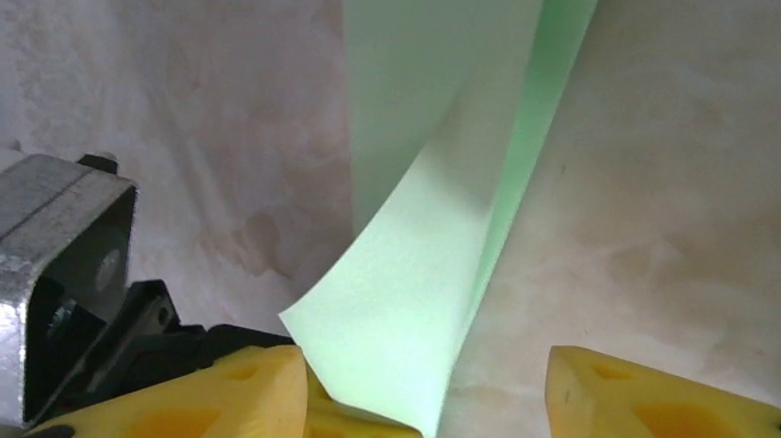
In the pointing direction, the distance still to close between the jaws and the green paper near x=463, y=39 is 5.9 centimeters.
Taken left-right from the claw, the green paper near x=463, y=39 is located 0.9 centimeters right.
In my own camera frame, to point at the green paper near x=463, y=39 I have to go up.
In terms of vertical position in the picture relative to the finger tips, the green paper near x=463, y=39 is further up.
